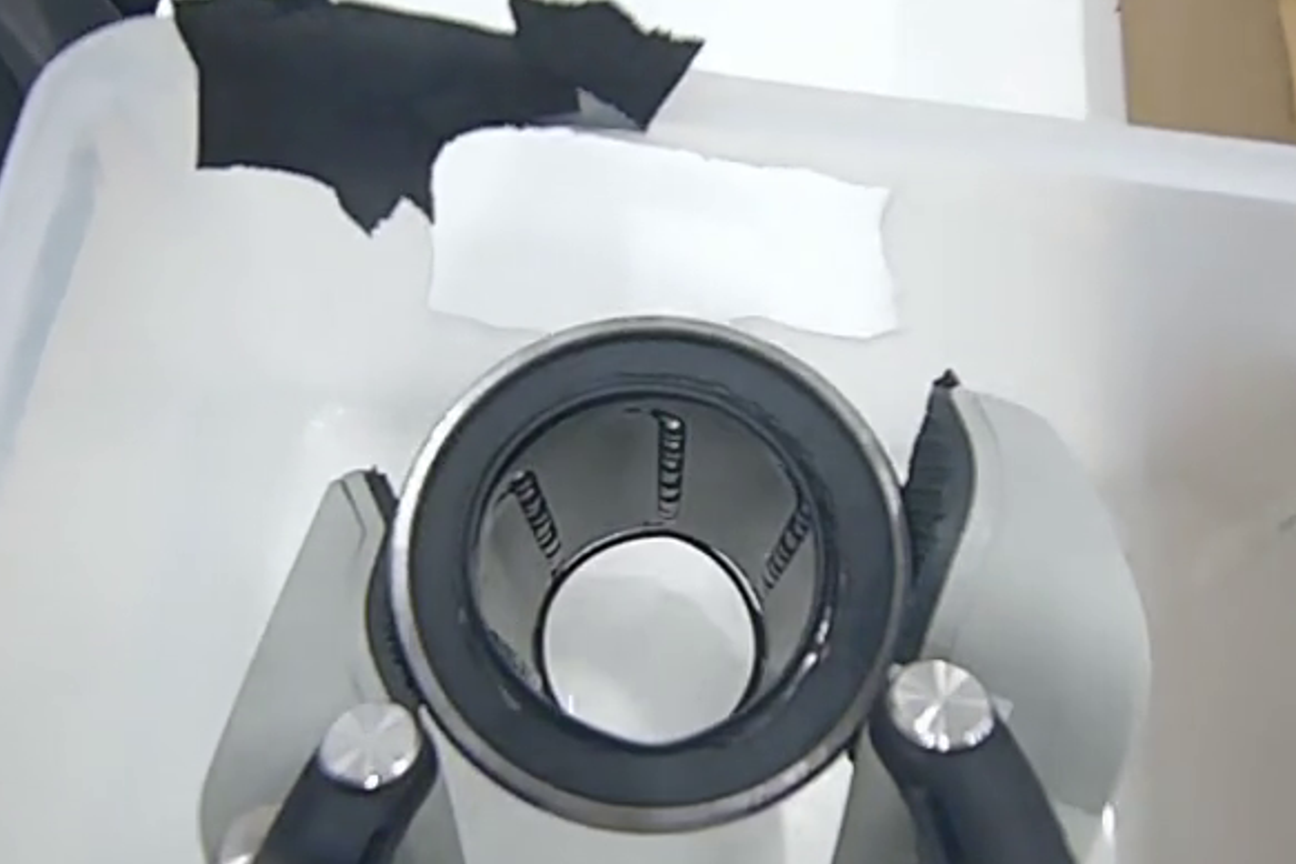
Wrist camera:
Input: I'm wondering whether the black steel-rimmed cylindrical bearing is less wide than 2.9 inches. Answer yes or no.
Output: yes
